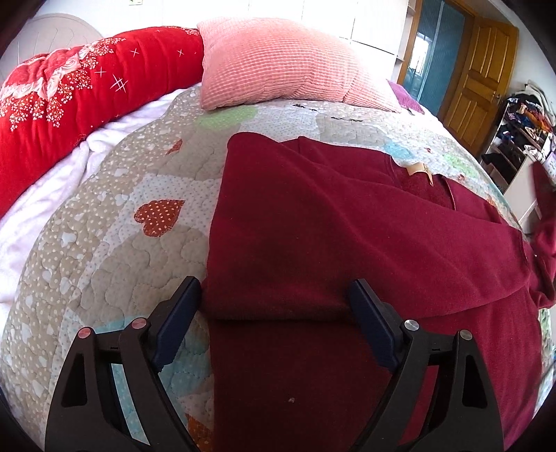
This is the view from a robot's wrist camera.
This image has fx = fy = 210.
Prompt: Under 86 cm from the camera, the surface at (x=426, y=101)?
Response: No

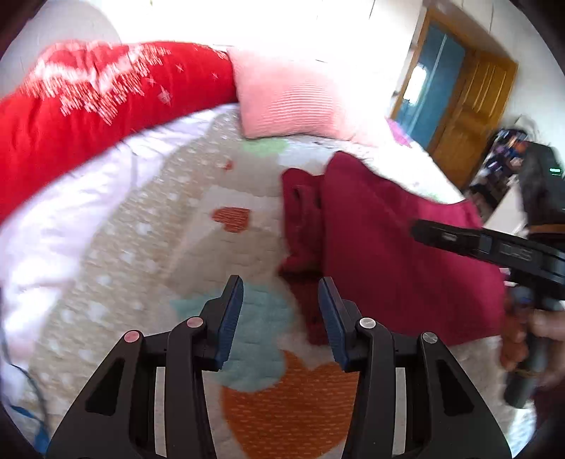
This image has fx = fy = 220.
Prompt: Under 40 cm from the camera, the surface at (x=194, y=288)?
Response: Yes

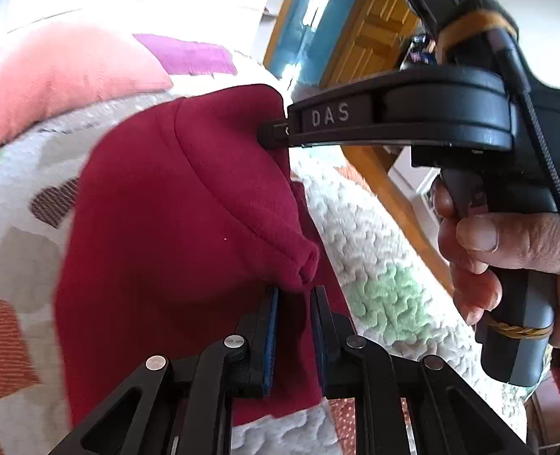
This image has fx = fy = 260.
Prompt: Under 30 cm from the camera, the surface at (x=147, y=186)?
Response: Yes

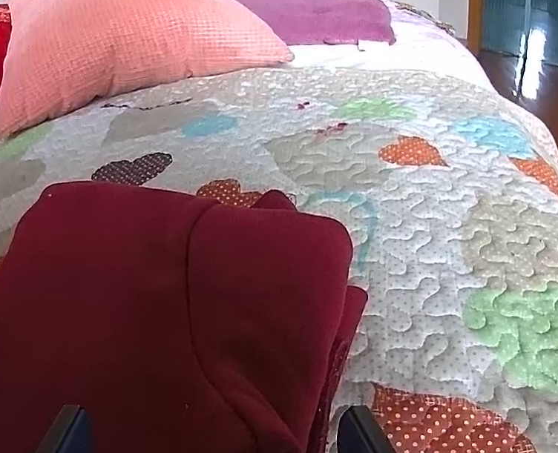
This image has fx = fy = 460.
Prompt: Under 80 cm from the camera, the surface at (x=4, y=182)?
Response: Yes

